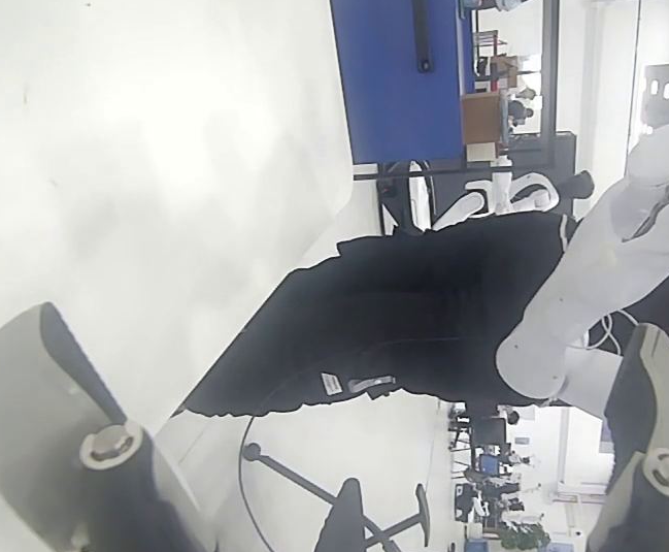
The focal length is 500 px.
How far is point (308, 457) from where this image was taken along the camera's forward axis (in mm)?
2242

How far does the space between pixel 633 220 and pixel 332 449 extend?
7.511ft

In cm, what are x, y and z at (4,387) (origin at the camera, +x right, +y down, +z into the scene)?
(-5.3, 1.8, 8.3)

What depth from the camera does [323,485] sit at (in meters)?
2.350

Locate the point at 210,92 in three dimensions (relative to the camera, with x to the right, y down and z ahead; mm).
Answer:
(-90, -135, 382)

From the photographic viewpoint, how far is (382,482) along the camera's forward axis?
3.279 meters

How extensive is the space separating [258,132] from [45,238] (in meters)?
0.246

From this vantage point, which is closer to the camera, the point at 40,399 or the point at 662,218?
the point at 40,399

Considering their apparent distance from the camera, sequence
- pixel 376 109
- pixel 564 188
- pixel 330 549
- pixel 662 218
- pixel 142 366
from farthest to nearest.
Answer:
1. pixel 564 188
2. pixel 330 549
3. pixel 376 109
4. pixel 662 218
5. pixel 142 366

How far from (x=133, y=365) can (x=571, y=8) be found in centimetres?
776.2

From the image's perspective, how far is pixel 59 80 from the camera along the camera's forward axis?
256 mm

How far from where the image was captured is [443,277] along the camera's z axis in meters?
0.869

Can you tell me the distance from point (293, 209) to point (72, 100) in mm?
274

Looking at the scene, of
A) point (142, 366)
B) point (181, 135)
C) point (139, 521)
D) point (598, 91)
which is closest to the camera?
point (139, 521)

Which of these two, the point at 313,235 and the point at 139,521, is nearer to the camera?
the point at 139,521

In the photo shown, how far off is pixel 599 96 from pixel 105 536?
309.50 inches

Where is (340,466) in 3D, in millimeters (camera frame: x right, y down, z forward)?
(30, 1015, 2586)

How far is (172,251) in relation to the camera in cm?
33.4

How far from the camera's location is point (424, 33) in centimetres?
74.3

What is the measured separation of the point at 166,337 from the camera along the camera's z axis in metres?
0.323

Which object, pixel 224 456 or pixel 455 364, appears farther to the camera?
pixel 224 456

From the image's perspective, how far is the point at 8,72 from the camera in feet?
0.753

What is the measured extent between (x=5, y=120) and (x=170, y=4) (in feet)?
0.527
